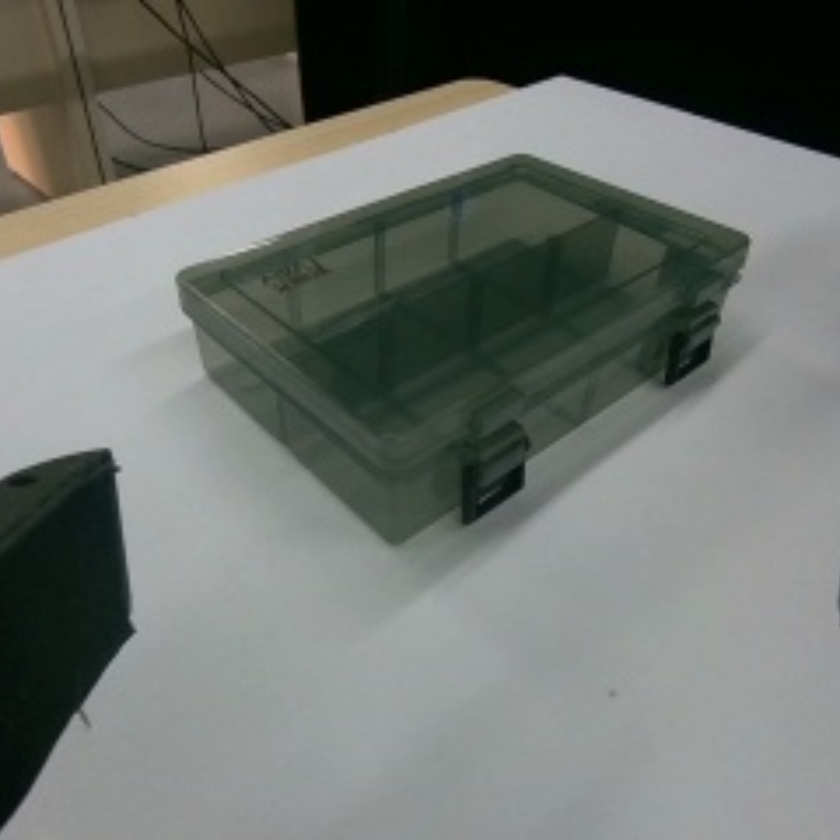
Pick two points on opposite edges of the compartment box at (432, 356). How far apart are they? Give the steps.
Actual size ~ 21.4 cm
Edge pixels: (259, 418), (747, 245)
Size in pixels = sqrt((747 - 259)**2 + (418 - 245)**2) = 518 px
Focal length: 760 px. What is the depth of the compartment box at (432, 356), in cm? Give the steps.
Depth = focal length * actual size / size in pixels = 760 * 21.4 / 518 = 31.4 cm
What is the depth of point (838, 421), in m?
0.31
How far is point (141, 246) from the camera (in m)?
0.41
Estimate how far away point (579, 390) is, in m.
0.28
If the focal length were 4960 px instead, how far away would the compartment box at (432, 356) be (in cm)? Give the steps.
Depth = focal length * actual size / size in pixels = 4960 * 21.4 / 518 = 204.9 cm
